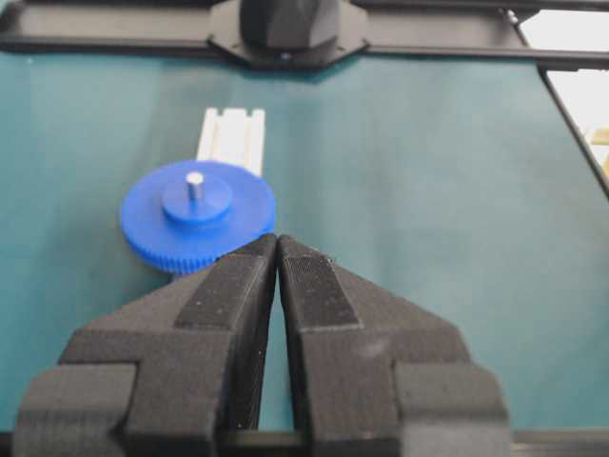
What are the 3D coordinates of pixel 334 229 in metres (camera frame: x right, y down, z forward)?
(0.038, 0.005, 0.556)

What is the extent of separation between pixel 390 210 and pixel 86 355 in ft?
1.66

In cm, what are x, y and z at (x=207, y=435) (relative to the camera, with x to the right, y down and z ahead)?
(-1.1, 2.8, 8.0)

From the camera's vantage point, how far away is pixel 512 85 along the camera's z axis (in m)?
0.77

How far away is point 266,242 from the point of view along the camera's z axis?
0.506 feet

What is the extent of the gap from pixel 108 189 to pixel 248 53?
10.57 inches

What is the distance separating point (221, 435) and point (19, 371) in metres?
0.38

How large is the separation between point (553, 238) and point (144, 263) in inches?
14.43

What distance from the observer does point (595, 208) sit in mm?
587

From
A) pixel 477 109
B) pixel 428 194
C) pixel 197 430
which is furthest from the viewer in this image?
pixel 477 109

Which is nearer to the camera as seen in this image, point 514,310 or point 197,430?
point 197,430

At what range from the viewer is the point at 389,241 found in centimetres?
54.8

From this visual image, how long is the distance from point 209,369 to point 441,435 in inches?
1.32

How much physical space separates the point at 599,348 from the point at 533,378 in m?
0.06

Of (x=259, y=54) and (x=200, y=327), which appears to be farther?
(x=259, y=54)

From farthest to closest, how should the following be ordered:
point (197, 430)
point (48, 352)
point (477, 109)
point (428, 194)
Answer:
1. point (477, 109)
2. point (428, 194)
3. point (48, 352)
4. point (197, 430)

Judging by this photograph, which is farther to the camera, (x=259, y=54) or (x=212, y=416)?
(x=259, y=54)

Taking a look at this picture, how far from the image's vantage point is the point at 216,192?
483 mm

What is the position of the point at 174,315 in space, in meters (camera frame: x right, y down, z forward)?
(-0.020, 0.015, 0.102)

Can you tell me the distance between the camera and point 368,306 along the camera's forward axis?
0.349 ft

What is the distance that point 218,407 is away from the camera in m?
0.08

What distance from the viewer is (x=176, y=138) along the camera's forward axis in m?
0.65

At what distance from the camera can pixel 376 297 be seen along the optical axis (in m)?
0.11
